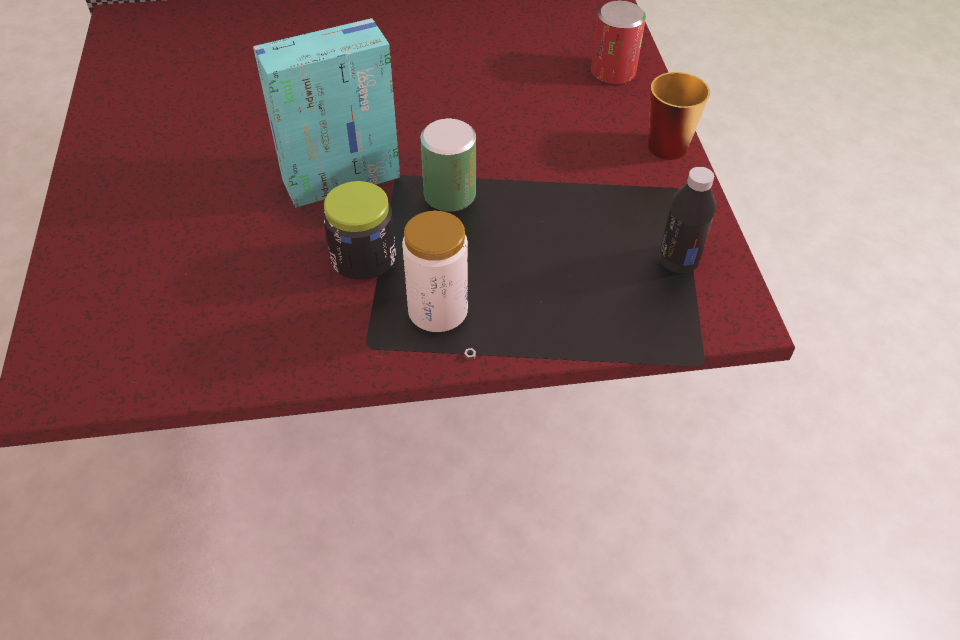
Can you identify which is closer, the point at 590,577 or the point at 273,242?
the point at 273,242

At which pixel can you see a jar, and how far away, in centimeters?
(436, 270), 99.8 centimeters

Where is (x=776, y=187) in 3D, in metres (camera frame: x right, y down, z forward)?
(0.836, -0.373, 2.469)

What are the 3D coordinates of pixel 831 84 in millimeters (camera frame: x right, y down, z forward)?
(1113, -746, 2775)

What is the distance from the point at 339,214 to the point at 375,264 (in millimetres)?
85

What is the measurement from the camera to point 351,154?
120.3 cm

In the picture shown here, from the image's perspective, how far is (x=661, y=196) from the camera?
4.107 feet

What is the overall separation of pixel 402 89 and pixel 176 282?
496 mm

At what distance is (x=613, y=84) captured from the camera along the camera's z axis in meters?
1.41

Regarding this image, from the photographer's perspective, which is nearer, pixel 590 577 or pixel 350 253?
pixel 350 253

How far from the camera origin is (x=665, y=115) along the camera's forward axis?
123.6 centimetres

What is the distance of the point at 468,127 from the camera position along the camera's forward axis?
3.849 ft

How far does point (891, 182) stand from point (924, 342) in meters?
0.58

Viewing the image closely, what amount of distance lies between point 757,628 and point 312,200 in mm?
1169

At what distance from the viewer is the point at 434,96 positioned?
4.576ft

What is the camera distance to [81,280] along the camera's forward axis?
1.14 m

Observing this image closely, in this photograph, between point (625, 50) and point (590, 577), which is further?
point (590, 577)

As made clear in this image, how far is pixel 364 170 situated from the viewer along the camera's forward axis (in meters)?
1.23
